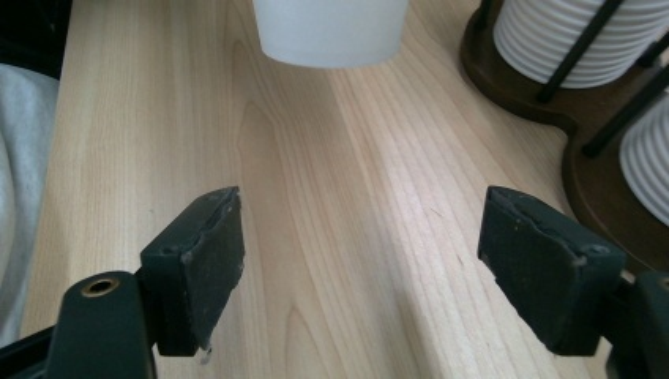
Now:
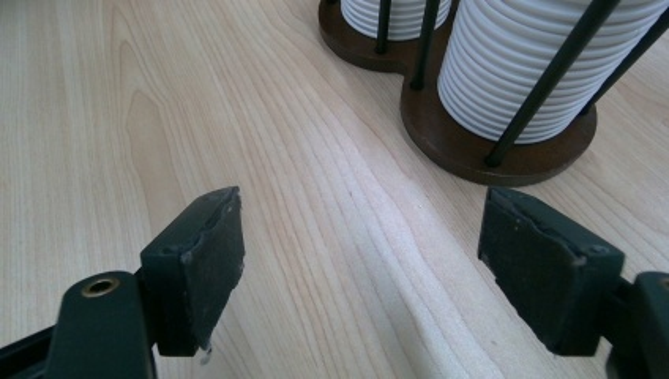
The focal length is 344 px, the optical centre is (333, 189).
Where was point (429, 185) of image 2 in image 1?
hidden
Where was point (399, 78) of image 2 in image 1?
[559, 133]
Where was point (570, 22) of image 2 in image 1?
out of view
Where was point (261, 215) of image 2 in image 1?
[390, 283]
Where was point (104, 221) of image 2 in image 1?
hidden
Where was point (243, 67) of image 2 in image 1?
[370, 90]
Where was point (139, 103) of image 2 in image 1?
[252, 117]
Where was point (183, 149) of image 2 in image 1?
[301, 182]
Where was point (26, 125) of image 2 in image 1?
[133, 125]
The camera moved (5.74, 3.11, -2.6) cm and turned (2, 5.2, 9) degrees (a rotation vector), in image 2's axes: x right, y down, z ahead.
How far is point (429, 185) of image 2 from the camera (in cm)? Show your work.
In image 1: hidden, so can't triangulate
Estimated depth ≈ 18.5 cm
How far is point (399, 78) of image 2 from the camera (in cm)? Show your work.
In image 1: (559, 133)
Lens distortion: small
With the camera's turn undone = (559, 133) rotated by (-2, -5.2, -9) degrees = (506, 118)
Parallax in x = 506 - 399 = 107 px
Pixels from centre = 506 - 333 = 173 px
Depth = (focal length · move right - pixels from centre · move ahead) / parallax = (344 · 5.74 - 173 · (-2.6)) / 107 = (1974.56 - (-449.8)) / 107 = 2424.36 / 107 = 22.7 cm
